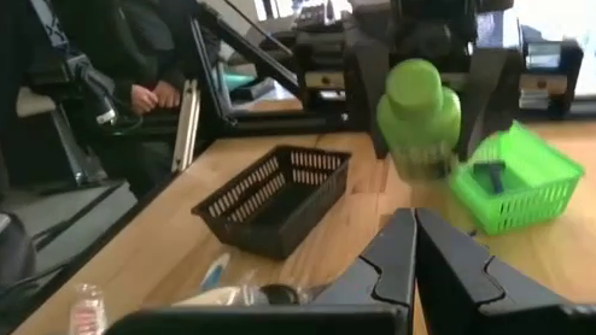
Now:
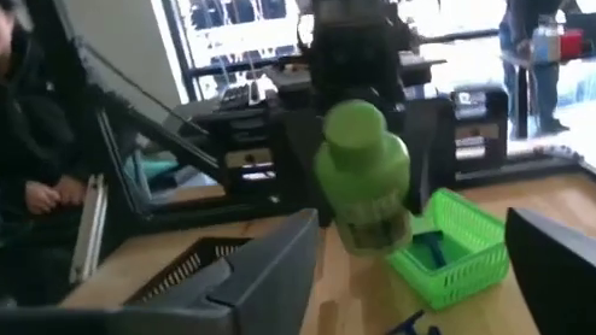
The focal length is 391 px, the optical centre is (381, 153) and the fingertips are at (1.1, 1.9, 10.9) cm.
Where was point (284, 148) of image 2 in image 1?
[355, 79]
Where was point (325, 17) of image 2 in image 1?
out of view
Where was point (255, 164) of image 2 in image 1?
[330, 86]
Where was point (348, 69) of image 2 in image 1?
[424, 5]
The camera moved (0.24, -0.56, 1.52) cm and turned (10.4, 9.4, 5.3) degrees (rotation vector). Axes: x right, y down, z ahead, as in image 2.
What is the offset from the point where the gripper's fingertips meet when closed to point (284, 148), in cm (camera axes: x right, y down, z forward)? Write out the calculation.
Match in image 1: (355, 79)
Lens distortion: small
With the camera's turn undone = (355, 79) rotated by (-10.4, -9.4, -5.3) degrees = (287, 156)
Disparity in y = 156 − 148 = 8 px, too small to triangulate
Estimated depth ≈ 22.5 cm
Right of the camera = (x − centre x) × depth / focal length = (284 − 381) × 22.5 / 391 = -5.6 cm
Down from the camera = (y − centre y) × depth / focal length = (148 − 153) × 22.5 / 391 = -0.3 cm
Offset = (right, down, depth) − fingertips = (-5.6, -0.3, 22.5) − (1.1, 1.9, 10.9) = (-6.7, -2.2, 11.6) cm
If I closed now, would that point be between the fingertips? no
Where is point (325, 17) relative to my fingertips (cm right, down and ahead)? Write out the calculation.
Match in image 1: out of view, so can't triangulate
Estimated depth ≈ 23.0 cm
Right of the camera = (x − centre x) × depth / focal length = (325 − 381) × 23.0 / 391 = -3.3 cm
Down from the camera = (y − centre y) × depth / focal length = (17 − 153) × 23.0 / 391 = -8.0 cm
Offset = (right, down, depth) − fingertips = (-3.3, -8.0, 23.0) − (1.1, 1.9, 10.9) = (-4.4, -9.9, 12.1) cm
If I closed now, would that point be between the fingertips? no
